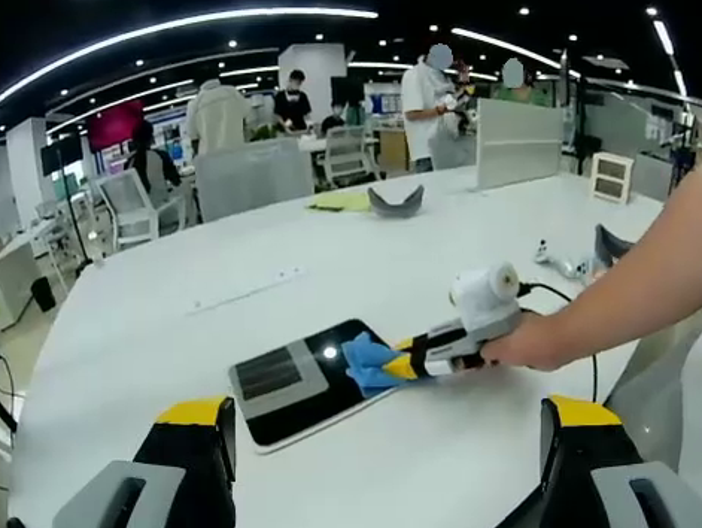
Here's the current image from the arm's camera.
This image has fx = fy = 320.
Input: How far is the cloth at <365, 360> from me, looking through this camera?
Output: 40.2 centimeters
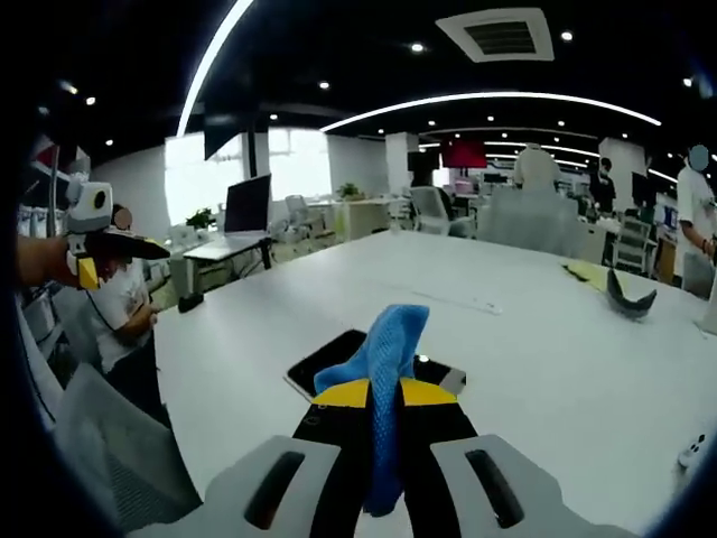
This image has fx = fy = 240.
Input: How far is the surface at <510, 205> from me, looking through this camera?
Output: 94.3 centimeters
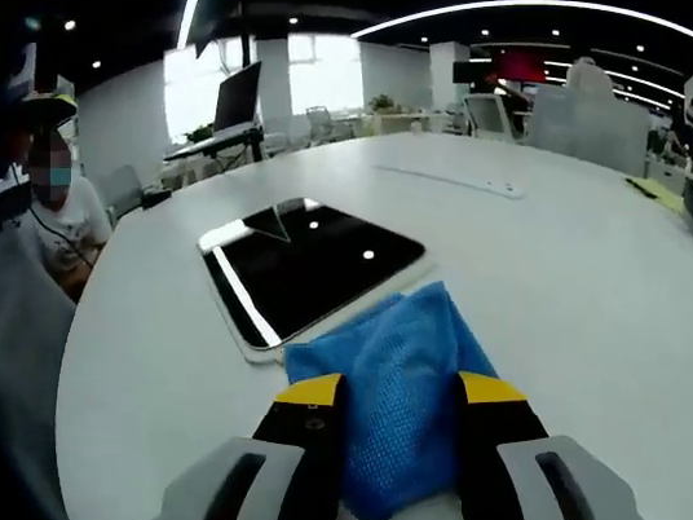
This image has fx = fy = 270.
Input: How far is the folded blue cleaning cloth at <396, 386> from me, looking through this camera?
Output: 9.2 centimeters
